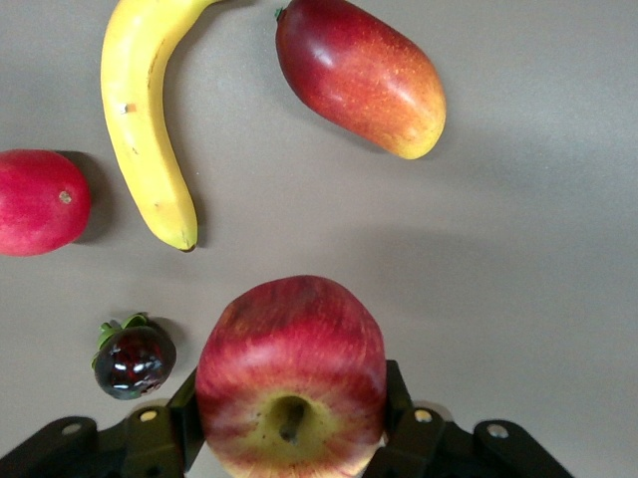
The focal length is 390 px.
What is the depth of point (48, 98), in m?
0.283
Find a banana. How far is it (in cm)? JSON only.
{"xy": [145, 119], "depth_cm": 25.1}
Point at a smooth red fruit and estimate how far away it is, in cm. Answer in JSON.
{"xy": [40, 202], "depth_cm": 24.9}
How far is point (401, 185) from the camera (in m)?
0.289
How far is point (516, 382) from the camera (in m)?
0.339
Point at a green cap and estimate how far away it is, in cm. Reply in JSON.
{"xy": [136, 321], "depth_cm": 33.0}
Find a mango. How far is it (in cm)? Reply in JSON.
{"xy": [361, 75], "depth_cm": 21.4}
